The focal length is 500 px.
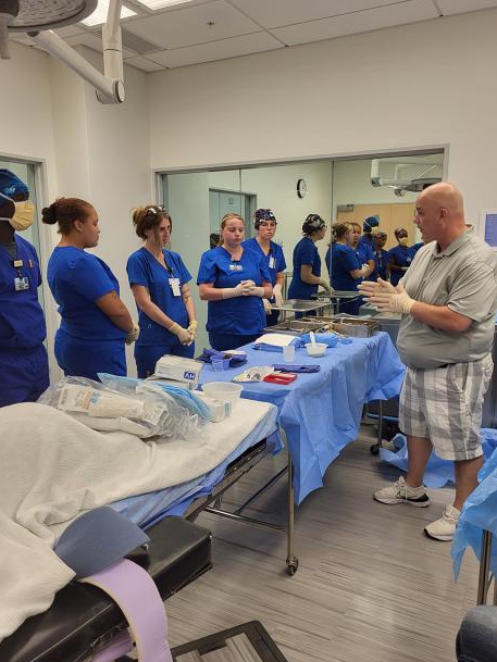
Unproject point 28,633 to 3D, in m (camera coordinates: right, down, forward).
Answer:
(-0.32, 0.44, 0.73)

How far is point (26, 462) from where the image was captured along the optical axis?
1041 mm

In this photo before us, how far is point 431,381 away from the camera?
2203 millimetres

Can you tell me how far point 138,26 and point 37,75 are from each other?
0.98m

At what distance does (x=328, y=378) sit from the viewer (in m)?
2.11

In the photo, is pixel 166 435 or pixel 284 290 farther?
pixel 284 290

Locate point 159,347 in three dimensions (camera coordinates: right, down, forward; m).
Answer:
(-0.49, 0.09, 2.71)

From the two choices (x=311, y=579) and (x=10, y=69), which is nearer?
(x=311, y=579)

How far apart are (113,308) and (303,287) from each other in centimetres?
203

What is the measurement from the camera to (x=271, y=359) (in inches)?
91.0

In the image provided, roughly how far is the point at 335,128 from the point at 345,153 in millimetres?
205

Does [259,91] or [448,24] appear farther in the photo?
[259,91]

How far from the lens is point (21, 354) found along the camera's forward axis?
2.03 m

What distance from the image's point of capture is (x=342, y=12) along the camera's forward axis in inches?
125

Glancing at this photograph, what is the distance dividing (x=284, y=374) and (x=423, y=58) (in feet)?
8.64

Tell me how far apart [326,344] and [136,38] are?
2699 millimetres

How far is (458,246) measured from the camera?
209cm

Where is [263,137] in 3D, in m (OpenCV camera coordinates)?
(0.12, -1.55, 3.96)

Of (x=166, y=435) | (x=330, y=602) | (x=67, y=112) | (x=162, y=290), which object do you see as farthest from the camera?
(x=67, y=112)

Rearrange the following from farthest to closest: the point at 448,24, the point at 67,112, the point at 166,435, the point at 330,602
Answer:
the point at 67,112, the point at 448,24, the point at 330,602, the point at 166,435

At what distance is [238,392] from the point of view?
1681 mm

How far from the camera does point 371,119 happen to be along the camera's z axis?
3.55m

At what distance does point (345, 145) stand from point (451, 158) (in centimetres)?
76
